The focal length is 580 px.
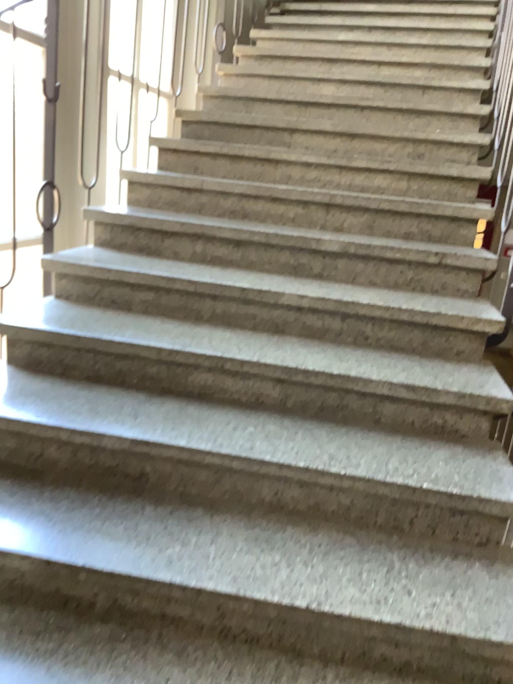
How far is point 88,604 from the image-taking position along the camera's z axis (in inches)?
51.4

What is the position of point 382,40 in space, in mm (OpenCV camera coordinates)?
(873, -2030, 3969)

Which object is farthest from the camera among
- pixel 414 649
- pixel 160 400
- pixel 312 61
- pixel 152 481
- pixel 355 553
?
pixel 312 61

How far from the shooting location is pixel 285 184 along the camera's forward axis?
105 inches

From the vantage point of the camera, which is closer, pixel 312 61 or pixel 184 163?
pixel 184 163

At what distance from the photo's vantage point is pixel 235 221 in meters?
2.47

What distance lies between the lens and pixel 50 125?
6.81 feet

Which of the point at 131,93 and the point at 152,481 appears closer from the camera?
the point at 152,481

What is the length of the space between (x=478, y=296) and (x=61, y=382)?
1498 millimetres

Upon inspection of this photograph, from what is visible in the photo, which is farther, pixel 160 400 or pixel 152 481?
pixel 160 400

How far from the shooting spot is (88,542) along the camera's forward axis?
1.34 metres

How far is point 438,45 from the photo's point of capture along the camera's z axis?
12.2ft

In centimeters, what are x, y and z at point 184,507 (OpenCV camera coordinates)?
(-19, 45, 151)

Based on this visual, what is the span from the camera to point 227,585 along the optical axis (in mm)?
1248

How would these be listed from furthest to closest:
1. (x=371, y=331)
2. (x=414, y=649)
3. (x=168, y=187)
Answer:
(x=168, y=187)
(x=371, y=331)
(x=414, y=649)

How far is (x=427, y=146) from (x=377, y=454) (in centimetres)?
191

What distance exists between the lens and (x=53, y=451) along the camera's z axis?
61.7 inches

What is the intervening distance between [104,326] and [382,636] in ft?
4.35

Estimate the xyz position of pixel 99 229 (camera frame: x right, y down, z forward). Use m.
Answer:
(-0.65, -0.43, 2.39)

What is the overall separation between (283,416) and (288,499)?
12.5 inches

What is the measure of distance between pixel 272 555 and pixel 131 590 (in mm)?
329

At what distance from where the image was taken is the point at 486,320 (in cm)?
192

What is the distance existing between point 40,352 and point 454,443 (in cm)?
130
